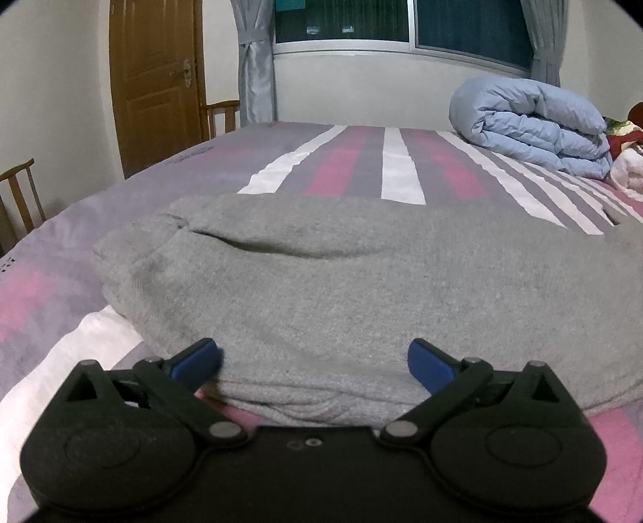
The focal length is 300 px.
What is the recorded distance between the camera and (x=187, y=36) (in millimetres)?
1256

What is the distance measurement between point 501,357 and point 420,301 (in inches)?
2.32

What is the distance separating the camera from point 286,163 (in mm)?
504

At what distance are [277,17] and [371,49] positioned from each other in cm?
59.2

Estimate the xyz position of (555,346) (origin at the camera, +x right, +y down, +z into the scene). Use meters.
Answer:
(0.143, 0.043, 0.131)

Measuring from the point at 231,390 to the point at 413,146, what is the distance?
0.700 m

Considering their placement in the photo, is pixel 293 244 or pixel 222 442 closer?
pixel 222 442

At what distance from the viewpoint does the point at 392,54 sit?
1.263 metres

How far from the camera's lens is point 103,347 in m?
0.155

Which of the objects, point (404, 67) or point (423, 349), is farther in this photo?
point (404, 67)

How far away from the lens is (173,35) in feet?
4.102

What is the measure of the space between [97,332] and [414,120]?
66.72 inches

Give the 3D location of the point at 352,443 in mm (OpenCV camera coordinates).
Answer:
(8, 36, 56)

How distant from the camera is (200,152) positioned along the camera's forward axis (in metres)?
0.639

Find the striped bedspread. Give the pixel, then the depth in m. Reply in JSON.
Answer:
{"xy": [354, 165], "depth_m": 0.475}

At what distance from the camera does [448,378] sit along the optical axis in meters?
0.100

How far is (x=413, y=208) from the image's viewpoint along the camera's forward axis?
244mm

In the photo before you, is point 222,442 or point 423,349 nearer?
point 222,442
